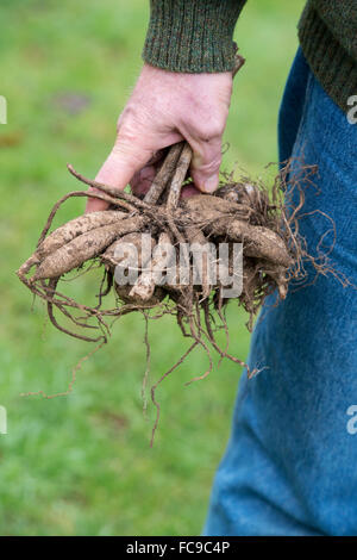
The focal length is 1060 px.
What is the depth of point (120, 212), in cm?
99.6
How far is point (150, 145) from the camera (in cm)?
99.2
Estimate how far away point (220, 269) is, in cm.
95.9
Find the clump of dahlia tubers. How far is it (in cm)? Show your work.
Pixel: (170, 256)
Opposite edges: (18, 273), (299, 237)
Span in the image = sqrt((299 - 18)^2 + (273 - 237)^2) = 283 px
True span: about 26.0 cm
Distance = focal length * true span / span in the image = 1060 * 26.0 / 283 = 97.4 cm
